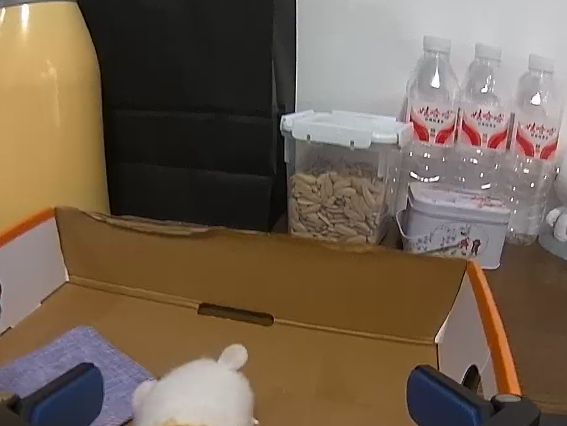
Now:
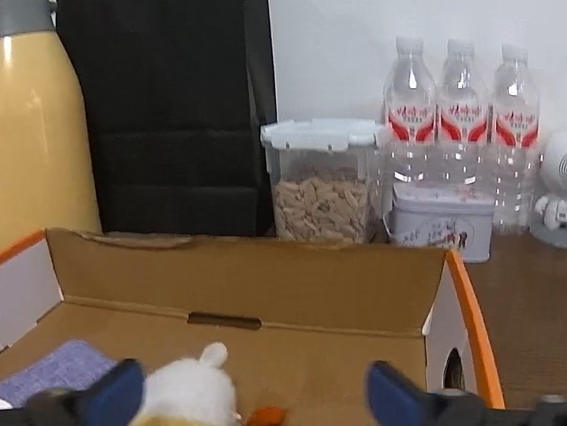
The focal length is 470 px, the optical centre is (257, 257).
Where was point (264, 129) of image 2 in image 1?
[284, 118]
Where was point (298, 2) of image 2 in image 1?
out of view
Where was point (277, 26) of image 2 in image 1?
[303, 13]
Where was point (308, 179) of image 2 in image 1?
[326, 172]
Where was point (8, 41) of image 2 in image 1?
[26, 8]
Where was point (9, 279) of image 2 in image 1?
[14, 257]
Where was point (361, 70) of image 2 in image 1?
[384, 65]
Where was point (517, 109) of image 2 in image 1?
[538, 120]
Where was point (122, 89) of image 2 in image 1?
[140, 65]
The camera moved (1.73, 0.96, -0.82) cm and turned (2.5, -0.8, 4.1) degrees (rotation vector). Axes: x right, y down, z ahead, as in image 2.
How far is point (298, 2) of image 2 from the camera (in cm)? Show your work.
Same point in image 1: out of view, so can't triangulate
Estimated depth ≈ 50.6 cm
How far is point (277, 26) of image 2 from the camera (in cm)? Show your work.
Same point in image 1: (303, 13)
Lens distortion: too large to triangulate
Estimated depth ≈ 52.4 cm
